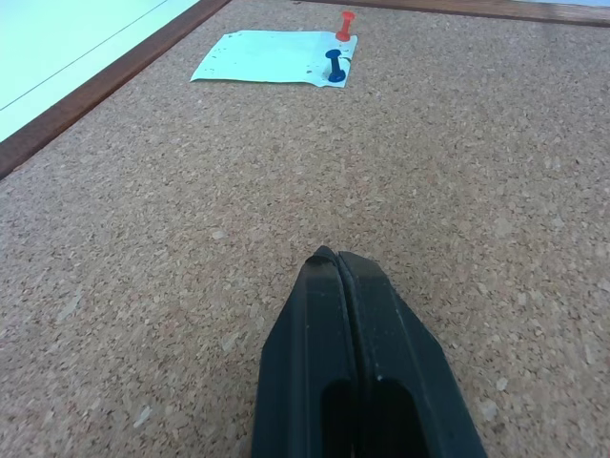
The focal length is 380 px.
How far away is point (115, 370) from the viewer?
96 mm

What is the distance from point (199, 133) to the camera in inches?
6.14

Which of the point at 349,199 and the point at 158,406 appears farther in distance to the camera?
the point at 349,199

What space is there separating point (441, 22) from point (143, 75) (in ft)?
0.52

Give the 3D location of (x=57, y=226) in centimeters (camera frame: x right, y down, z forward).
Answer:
(-8.6, -0.2, 12.9)

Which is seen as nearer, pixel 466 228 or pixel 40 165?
pixel 466 228

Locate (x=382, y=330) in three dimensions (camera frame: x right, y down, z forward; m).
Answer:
(0.013, 0.017, 0.066)

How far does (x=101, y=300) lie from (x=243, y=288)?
0.04 m

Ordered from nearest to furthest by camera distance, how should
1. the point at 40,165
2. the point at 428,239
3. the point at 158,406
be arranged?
the point at 158,406 → the point at 428,239 → the point at 40,165

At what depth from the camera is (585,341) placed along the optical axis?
0.303 feet

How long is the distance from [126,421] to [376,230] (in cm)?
8.4

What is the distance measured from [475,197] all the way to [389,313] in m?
0.07

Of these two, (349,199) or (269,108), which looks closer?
(349,199)

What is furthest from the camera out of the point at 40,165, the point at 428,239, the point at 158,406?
the point at 40,165

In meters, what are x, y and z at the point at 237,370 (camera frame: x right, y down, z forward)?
(-0.017, 0.035, 0.094)

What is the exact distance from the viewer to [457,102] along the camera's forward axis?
0.16 m

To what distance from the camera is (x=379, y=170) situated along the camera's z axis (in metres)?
0.13

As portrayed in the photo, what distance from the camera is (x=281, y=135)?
0.15 metres

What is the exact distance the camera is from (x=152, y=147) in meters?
0.15

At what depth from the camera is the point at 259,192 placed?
132mm

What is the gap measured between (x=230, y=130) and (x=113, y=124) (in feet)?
0.18

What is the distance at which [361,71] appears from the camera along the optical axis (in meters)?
0.18

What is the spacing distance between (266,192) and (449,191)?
6.2 cm
